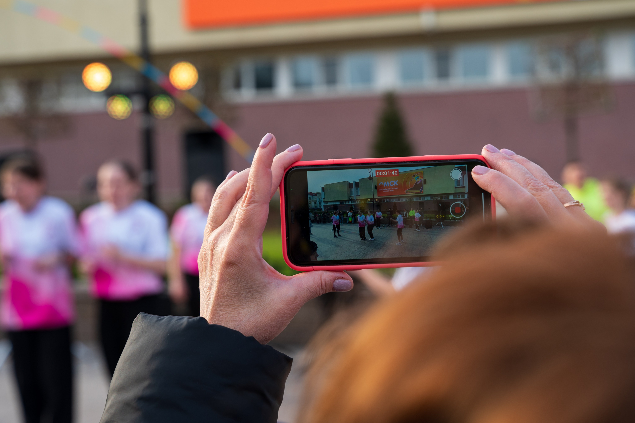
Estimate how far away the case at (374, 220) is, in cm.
65.8
